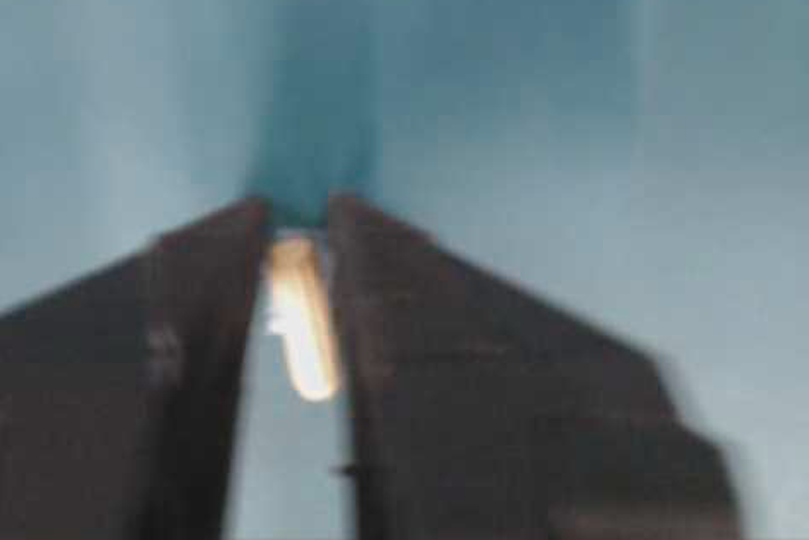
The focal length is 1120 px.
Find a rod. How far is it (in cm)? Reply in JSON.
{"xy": [303, 315], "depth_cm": 17.6}
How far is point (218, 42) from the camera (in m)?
0.168
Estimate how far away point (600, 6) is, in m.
0.166
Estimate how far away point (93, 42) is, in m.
0.168
